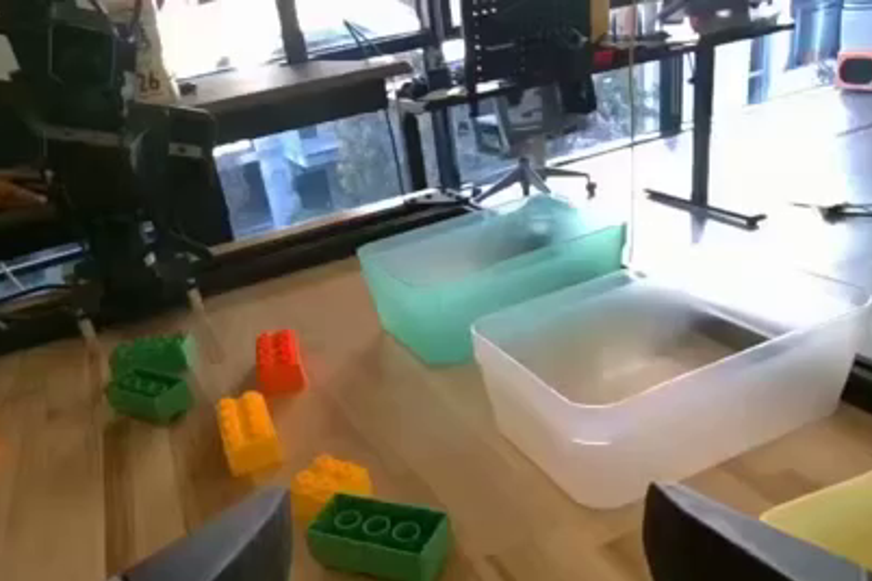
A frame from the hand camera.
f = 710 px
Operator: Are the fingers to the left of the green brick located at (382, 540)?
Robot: no
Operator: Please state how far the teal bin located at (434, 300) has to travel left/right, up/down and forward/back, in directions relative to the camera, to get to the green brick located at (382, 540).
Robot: 3.0 centimetres to the left; 13.2 centimetres down; 15.3 centimetres back
